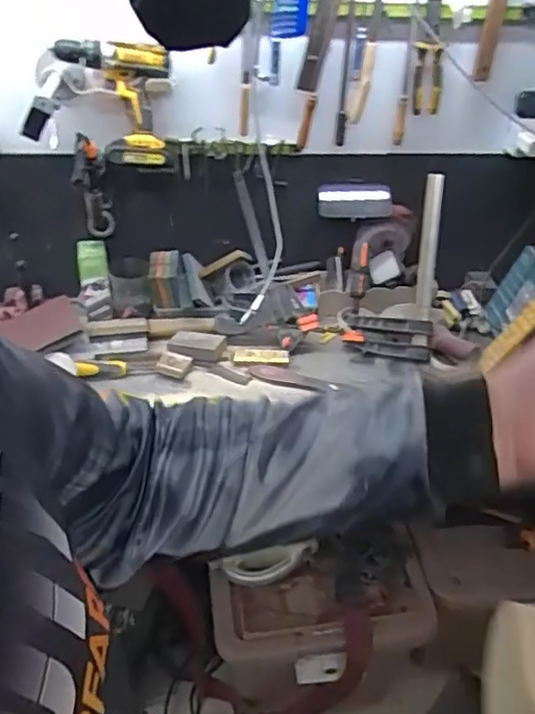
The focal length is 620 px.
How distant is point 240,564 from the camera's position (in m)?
1.274

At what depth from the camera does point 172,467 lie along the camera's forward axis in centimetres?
39.7

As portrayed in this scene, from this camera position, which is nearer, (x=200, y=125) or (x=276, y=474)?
(x=276, y=474)

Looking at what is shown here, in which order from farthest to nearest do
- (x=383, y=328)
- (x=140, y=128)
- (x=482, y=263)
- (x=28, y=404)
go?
(x=482, y=263)
(x=383, y=328)
(x=140, y=128)
(x=28, y=404)

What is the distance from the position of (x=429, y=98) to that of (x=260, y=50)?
1.155ft

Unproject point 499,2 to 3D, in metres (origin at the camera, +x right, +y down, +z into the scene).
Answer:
(0.396, -0.606, 1.062)

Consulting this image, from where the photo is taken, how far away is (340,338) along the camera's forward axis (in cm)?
128.7

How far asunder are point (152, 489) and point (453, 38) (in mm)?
1118

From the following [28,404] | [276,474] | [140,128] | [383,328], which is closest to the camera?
[28,404]

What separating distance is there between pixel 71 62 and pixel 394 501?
0.962 m

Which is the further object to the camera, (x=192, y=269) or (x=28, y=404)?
(x=192, y=269)

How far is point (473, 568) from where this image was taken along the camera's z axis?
1275 mm

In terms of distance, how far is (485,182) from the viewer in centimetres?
133.6

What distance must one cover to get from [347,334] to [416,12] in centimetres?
60.3

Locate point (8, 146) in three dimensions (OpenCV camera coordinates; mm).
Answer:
(-496, -403, 1198)

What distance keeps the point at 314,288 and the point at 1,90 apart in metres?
0.715

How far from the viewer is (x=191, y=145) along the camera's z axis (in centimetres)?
121.4

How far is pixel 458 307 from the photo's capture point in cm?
137.2

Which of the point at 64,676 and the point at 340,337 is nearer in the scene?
the point at 64,676

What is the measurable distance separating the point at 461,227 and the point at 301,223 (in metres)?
0.367

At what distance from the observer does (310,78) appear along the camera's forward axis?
3.808 feet

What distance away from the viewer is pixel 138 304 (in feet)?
4.381

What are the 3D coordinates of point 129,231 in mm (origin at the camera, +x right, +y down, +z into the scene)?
(-289, -264, 1310)
